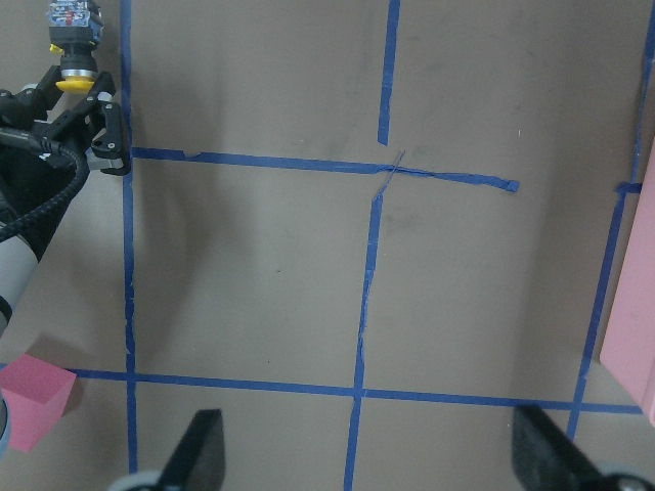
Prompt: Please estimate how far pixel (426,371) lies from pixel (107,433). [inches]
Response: Approx. 13.9 inches

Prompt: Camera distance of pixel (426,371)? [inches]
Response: Approx. 19.7 inches

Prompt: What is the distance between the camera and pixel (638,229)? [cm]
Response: Approx. 45.4 centimeters

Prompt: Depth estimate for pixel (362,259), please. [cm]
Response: Approx. 47.4 centimeters

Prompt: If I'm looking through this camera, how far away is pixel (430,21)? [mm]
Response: Approx. 424 millimeters

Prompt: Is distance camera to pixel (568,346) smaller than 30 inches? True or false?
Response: True

